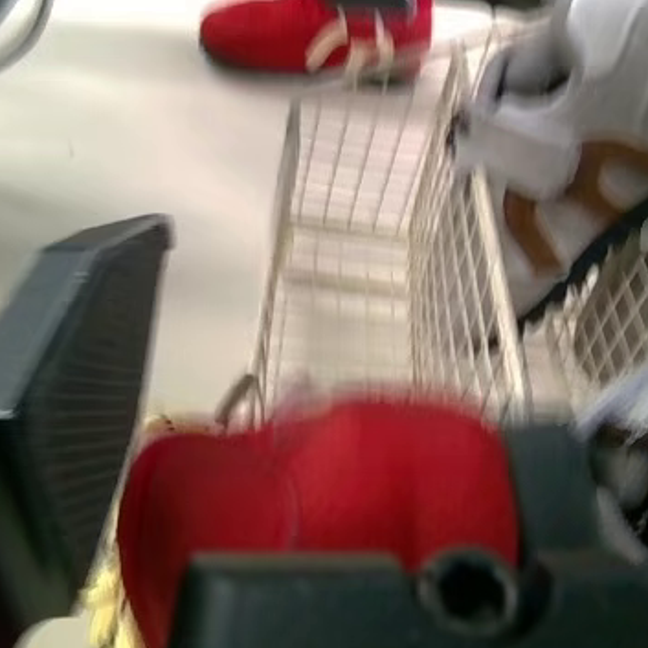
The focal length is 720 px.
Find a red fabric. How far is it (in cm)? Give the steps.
Position in the image: (408, 480)
Edge pixels: (120, 554), (505, 458)
Apparent size = √((505 − 120)² + (554 − 458)²) = 397 px
Actual size ≈ 4.6 cm
Distance from the camera = focal length × actual size / apparent size = 720 × 4.6 / 397 = 8.3 cm
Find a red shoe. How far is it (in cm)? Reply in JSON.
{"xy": [290, 33], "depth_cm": 48.7}
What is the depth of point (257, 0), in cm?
49.5
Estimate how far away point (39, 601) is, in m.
0.07
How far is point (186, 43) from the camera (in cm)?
51.4
